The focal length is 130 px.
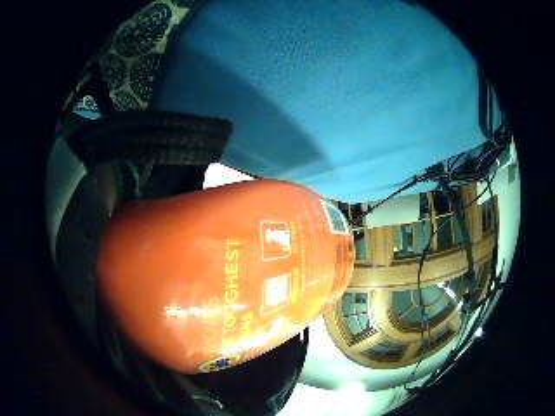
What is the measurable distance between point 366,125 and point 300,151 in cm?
7.0

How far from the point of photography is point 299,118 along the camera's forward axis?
3.49 inches

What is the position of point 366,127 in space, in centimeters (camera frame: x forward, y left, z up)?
(8.8, -7.2, 6.2)

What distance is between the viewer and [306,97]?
0.228 ft

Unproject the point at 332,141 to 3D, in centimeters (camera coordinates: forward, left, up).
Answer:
(11.4, -4.8, 5.7)

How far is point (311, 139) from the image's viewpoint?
113 millimetres

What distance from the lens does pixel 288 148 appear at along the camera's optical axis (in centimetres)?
12.9

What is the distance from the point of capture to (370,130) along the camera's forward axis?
0.299ft

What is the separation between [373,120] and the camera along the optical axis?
0.08 metres

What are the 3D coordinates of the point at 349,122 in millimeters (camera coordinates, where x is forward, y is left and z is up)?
(87, -54, 62)

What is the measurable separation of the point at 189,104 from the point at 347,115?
115mm

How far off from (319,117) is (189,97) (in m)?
0.09

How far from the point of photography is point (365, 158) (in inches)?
5.42

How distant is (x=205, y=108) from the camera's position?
0.07 meters

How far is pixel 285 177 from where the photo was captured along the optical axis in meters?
0.21
